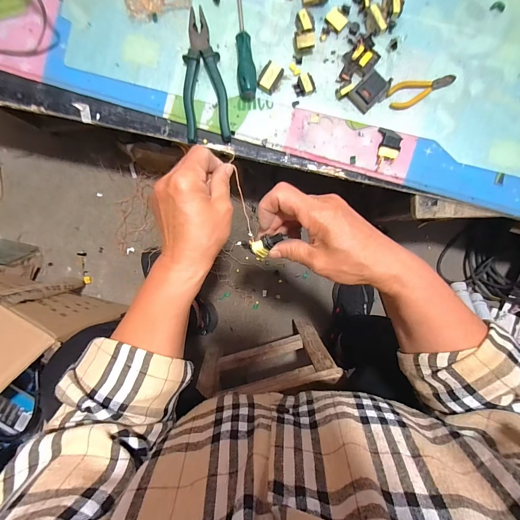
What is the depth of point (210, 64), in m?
0.456
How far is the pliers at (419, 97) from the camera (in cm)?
46.5
